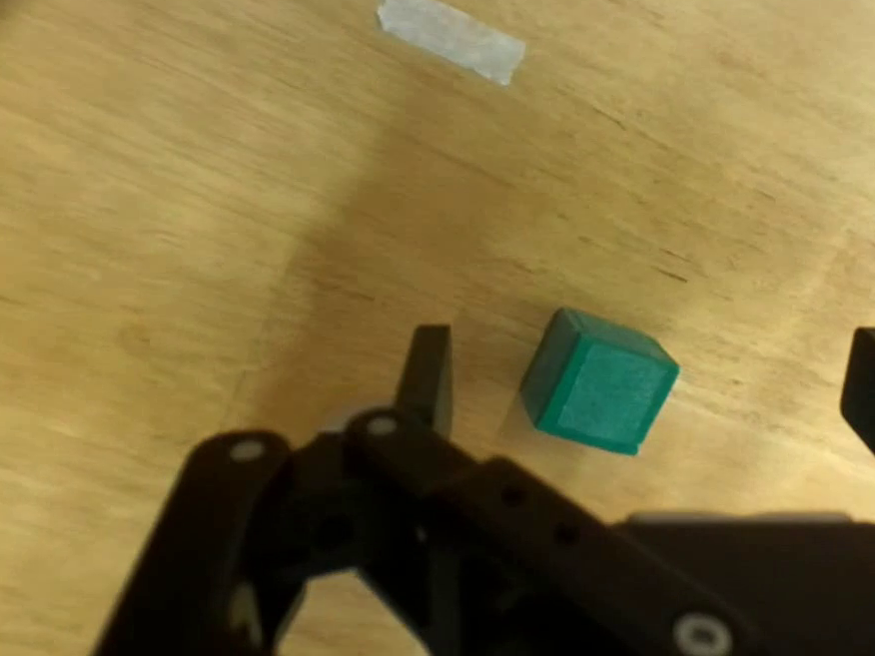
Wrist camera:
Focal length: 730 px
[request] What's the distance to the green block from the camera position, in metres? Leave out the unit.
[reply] 0.220
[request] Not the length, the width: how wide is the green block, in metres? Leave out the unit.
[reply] 0.042
